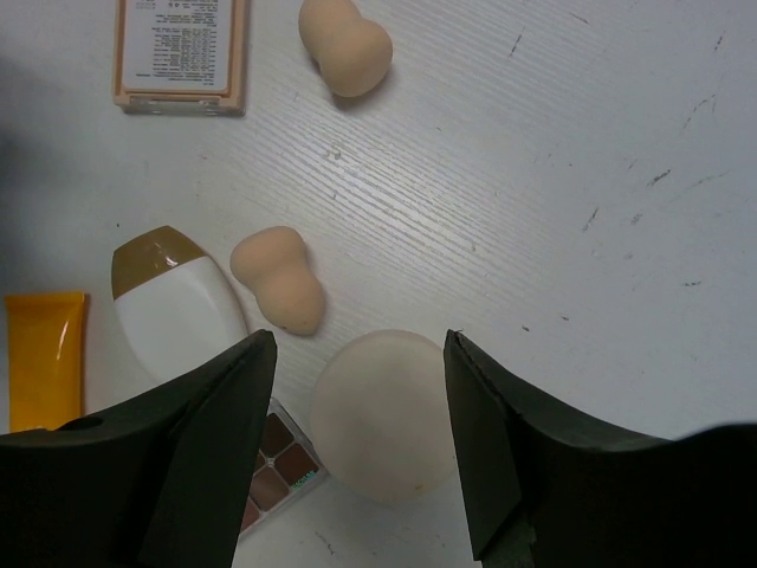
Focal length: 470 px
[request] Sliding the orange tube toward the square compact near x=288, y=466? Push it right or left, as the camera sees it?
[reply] right
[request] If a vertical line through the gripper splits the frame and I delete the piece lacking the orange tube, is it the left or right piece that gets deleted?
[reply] right
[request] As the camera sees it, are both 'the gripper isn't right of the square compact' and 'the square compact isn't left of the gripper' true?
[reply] no
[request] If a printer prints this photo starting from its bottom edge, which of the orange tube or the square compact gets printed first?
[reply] the square compact
